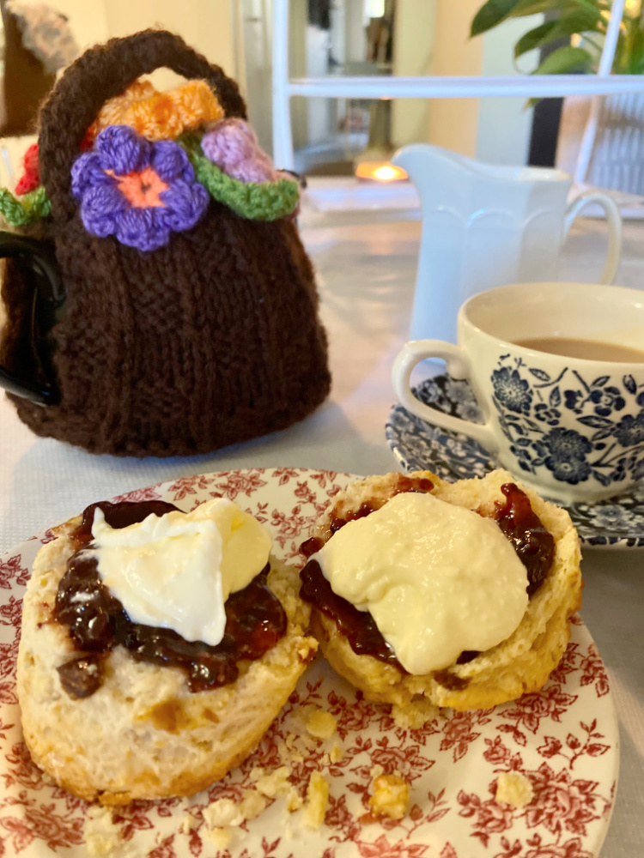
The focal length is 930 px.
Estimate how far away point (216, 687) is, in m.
0.290
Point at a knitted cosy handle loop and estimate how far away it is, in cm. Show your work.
Location: (106, 85)
Endpoints: (39, 150), (190, 47)
Span in pixels = √((190 - 39)² + (150 - 47)²) = 183 px
Real span ≈ 7.6 cm
Distance = focal length × real span / span in pixels = 930 × 7.6 / 183 = 38.6 cm
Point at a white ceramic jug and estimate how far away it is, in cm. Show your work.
Location: (489, 231)
Endpoints: (420, 251), (605, 195)
Span in pixels = √((605 - 420)² + (251 - 195)²) = 193 px
Real span ≈ 10.1 cm
Distance = focal length × real span / span in pixels = 930 × 10.1 / 193 = 48.7 cm
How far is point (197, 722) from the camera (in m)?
0.287
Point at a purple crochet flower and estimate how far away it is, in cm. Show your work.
Location: (136, 189)
Endpoints: (75, 163), (202, 214)
Span in pixels = √((202 - 75)² + (214 - 163)²) = 137 px
Real span ≈ 5.7 cm
Distance = focal length × real span / span in pixels = 930 × 5.7 / 137 = 38.7 cm
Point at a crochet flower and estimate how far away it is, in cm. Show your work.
Location: (158, 110)
Endpoints: (94, 120), (218, 103)
Span in pixels = √((218 - 94)² + (120 - 103)²) = 125 px
Real span ≈ 5.4 cm
Distance = focal length × real span / span in pixels = 930 × 5.4 / 125 = 40.2 cm
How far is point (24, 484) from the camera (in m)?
0.432
